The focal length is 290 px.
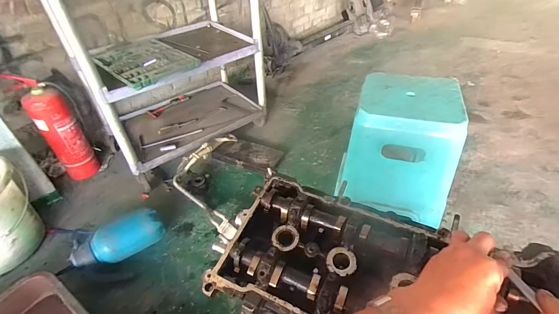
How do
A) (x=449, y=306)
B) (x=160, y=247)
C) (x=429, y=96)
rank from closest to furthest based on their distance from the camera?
(x=449, y=306), (x=429, y=96), (x=160, y=247)

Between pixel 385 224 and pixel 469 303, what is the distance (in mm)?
156

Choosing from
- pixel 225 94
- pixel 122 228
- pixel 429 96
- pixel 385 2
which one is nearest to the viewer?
pixel 429 96

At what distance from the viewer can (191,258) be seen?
98.3 centimetres

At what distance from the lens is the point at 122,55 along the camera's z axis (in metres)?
1.171

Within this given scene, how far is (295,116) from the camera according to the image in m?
1.615

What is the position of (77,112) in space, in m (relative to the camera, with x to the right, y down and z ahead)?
(-0.855, -0.190, 1.243)

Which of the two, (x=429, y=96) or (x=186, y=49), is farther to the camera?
(x=186, y=49)

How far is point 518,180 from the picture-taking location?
3.837 ft

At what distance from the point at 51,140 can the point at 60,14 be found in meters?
0.521

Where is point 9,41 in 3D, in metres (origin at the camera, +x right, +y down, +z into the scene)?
(-0.990, -0.425, 1.076)

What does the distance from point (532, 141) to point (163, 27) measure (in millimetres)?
1822

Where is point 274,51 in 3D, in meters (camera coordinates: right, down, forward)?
(-0.030, -0.672, 1.876)

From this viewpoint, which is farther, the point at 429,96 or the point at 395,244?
the point at 429,96

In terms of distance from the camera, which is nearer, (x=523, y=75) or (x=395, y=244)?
(x=395, y=244)

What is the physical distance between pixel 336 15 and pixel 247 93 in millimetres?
1203

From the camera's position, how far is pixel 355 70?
6.844ft

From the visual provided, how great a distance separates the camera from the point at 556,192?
1.076m

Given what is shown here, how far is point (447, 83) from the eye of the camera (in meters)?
0.907

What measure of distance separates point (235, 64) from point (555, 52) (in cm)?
211.0

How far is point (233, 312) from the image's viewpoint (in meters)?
0.857

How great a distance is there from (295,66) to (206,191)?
4.144 ft

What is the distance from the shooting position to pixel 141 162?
1198mm
